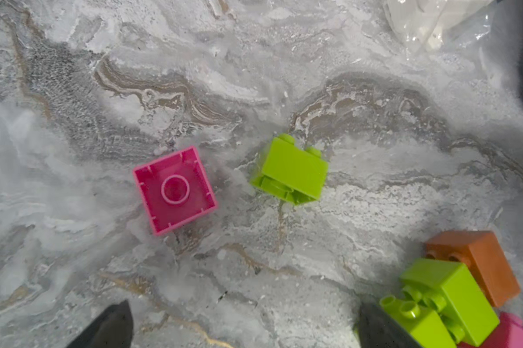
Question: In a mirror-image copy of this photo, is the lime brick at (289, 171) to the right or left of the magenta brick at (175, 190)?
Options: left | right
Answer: left

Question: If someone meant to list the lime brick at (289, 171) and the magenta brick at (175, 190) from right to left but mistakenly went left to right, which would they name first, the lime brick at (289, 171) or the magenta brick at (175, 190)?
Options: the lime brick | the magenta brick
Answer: the magenta brick

